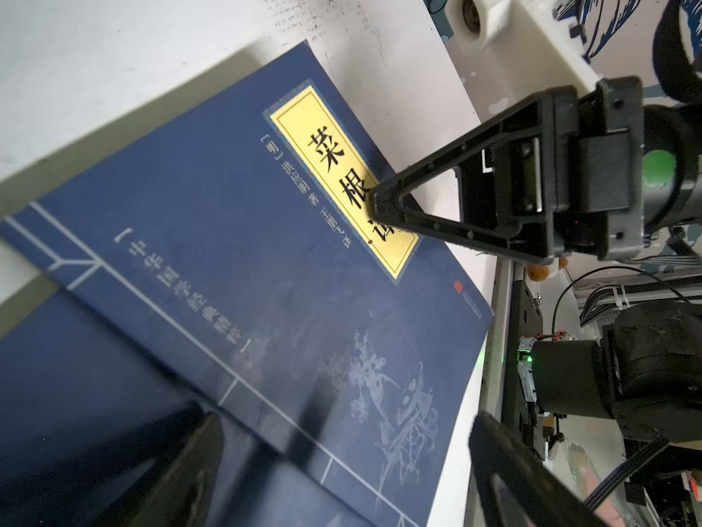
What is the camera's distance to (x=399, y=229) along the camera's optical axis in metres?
0.148

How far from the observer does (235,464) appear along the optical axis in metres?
0.098

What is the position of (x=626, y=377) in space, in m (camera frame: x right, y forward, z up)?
(0.204, 0.227, -0.079)

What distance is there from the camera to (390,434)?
0.139m

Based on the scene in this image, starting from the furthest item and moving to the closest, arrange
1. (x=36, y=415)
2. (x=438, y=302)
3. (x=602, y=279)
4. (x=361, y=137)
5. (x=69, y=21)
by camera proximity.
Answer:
(x=602, y=279) → (x=438, y=302) → (x=361, y=137) → (x=69, y=21) → (x=36, y=415)

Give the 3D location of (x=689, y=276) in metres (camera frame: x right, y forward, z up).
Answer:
(0.551, 0.497, -0.019)

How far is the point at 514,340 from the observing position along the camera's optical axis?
0.302 m

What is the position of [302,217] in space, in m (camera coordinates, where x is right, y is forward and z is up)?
(-0.021, 0.125, 0.018)

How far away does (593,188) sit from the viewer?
12.0 cm

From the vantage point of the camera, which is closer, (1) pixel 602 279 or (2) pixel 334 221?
(2) pixel 334 221

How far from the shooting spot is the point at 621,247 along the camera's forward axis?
4.79 inches

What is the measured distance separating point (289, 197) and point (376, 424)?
10.1 centimetres

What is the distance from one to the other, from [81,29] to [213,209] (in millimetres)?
72

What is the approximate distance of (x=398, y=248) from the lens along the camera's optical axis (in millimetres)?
160

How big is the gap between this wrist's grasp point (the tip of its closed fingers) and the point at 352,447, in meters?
0.039

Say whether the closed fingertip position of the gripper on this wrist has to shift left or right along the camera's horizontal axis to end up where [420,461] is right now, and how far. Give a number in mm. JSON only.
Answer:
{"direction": "right", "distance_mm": 37}

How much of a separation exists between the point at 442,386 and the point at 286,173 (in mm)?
133

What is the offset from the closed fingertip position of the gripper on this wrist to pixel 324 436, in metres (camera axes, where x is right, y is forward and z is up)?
(-0.008, 0.023, -0.015)

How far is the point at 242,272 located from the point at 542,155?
12.7 centimetres

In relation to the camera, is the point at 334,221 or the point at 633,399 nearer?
the point at 334,221

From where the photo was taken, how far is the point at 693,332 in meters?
0.215

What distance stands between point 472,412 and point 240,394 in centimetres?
20.3

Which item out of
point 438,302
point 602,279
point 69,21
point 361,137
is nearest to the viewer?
point 69,21

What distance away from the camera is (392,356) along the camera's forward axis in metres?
0.147

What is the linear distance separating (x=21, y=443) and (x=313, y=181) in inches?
4.51

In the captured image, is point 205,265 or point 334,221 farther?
point 334,221

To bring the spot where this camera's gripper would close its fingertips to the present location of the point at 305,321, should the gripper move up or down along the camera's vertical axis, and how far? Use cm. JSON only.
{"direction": "up", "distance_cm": 2.7}
